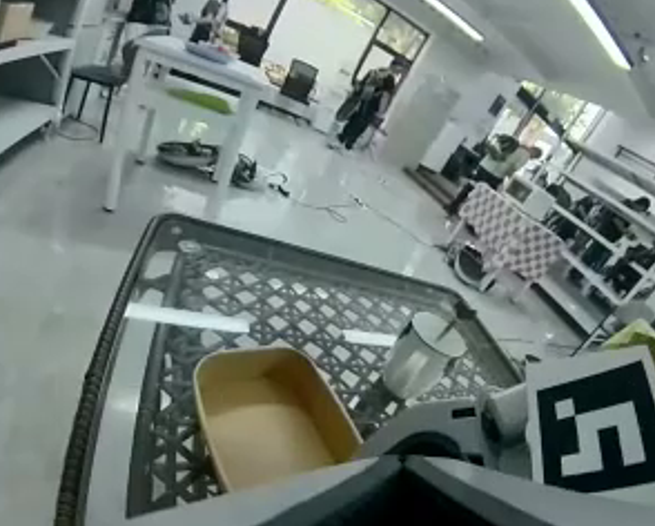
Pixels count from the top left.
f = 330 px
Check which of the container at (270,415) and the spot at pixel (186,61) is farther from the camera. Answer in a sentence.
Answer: The farther one is the spot at pixel (186,61).
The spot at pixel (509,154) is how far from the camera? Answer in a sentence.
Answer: That's 3798 millimetres.
